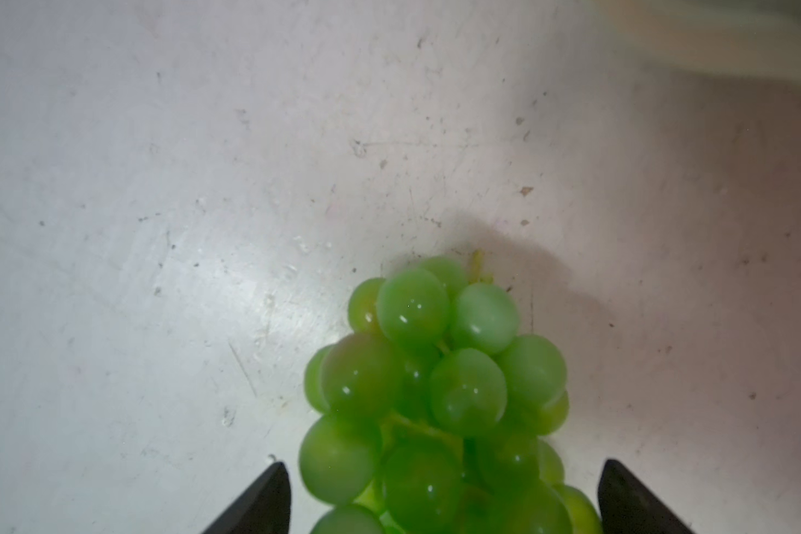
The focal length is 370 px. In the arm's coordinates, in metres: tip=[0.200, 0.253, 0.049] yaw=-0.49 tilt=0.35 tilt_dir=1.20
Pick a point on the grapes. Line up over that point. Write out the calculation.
Grapes: pixel (439, 409)
Going straight down, the gripper lands at: (442, 479)
Gap right in the picture ≈ -0.001 m
Gap up in the picture ≈ 0.021 m
Picture right, in the arm's axes = (cos(yaw), sin(yaw)) = (cos(-0.49), sin(-0.49)) = (0.882, -0.471)
Picture up, in the arm's axes = (-sin(yaw), cos(yaw)) = (0.471, 0.882)
Move = gap right · picture right + gap up · picture up = -0.001 · (0.882, -0.471) + 0.021 · (0.471, 0.882) = (0.009, 0.019) m
Target = tip + move = (0.200, 0.253) + (0.009, 0.019) = (0.209, 0.272) m
Distance to move = √(0.009² + 0.019²) = 0.021 m
Lined up before the move (within 0.02 m)? 0.021 ≥ 0.02, so no
